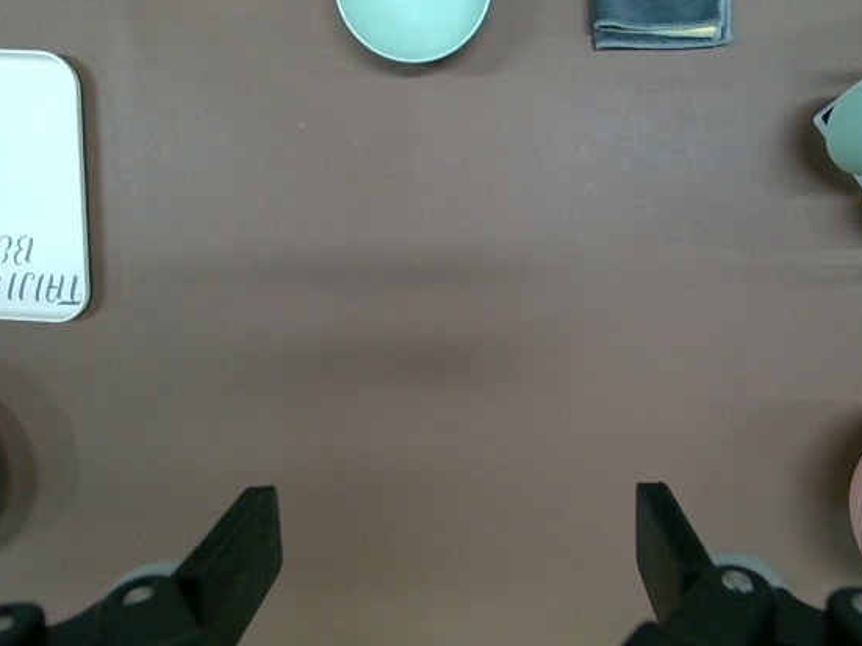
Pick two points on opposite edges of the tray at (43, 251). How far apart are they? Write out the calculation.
True span: about 26.7 cm
Edge pixels: (42, 52), (42, 321)
Span in pixels = 321 - 52 = 269 px
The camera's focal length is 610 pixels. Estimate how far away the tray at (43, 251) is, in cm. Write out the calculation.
Depth = focal length * true span / span in pixels = 610 * 26.7 / 269 = 60.5 cm
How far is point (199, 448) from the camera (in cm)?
63.1
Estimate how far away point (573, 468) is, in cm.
61.2
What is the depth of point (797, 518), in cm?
60.6
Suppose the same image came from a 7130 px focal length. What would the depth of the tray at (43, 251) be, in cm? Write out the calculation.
Depth = focal length * true span / span in pixels = 7130 * 26.7 / 269 = 707.7 cm
